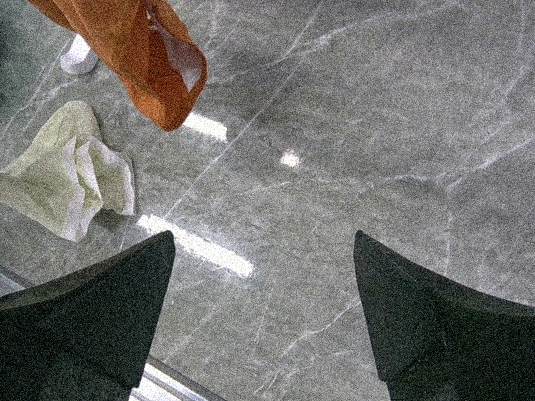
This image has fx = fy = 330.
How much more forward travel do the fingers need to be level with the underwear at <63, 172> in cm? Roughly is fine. 19
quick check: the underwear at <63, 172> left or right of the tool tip left
